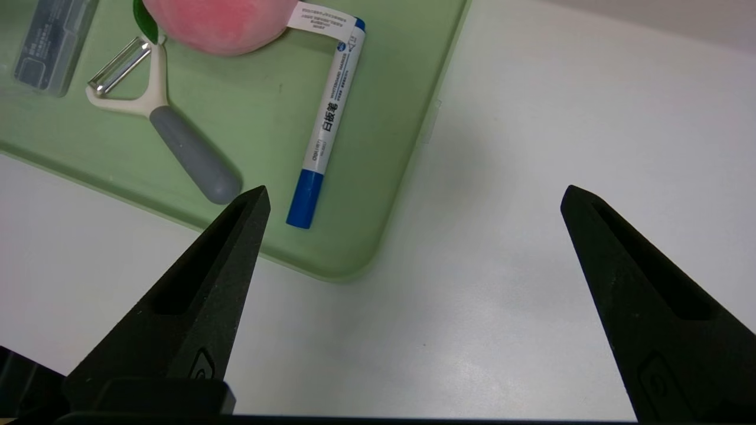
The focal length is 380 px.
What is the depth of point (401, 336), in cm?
25.6
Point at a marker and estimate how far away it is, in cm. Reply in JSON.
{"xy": [347, 51], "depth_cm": 25.2}
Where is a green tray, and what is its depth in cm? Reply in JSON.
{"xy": [245, 96], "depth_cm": 27.6}
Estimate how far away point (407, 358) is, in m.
0.255
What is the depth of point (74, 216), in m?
0.290
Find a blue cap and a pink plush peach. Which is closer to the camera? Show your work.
Blue cap: pixel (310, 179), depth ~ 25.3 cm
Pink plush peach: pixel (224, 27), depth ~ 22.4 cm
Comparison: 22.4 < 25.3
Answer: pink plush peach
